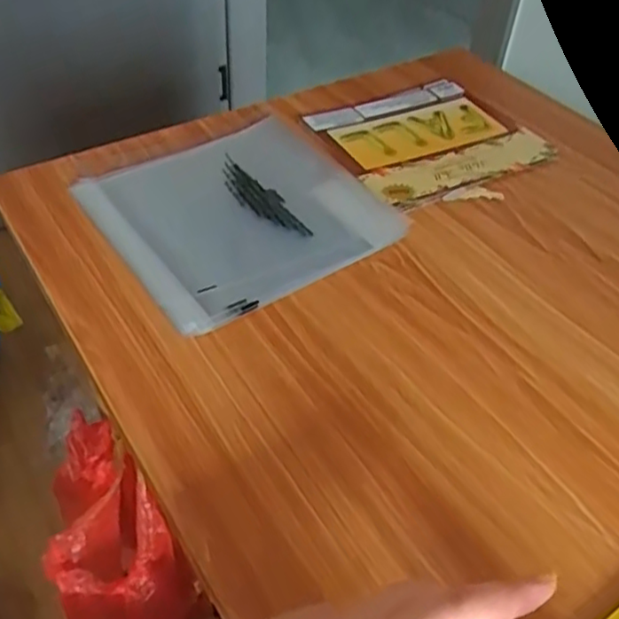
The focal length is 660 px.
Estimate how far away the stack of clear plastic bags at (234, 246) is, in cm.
54.1
